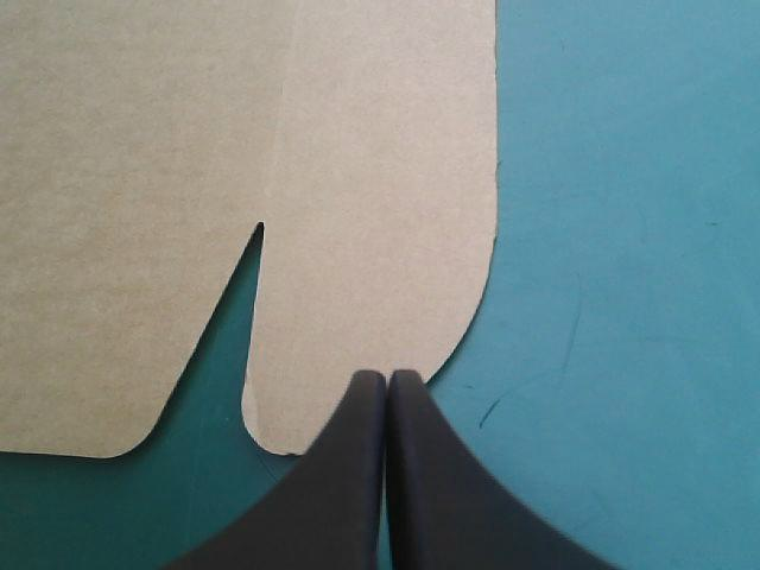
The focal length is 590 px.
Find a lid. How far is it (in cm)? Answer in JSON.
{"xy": [368, 236], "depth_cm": 24.3}
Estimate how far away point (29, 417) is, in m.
0.229
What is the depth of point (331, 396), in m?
0.219
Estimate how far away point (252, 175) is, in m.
0.260
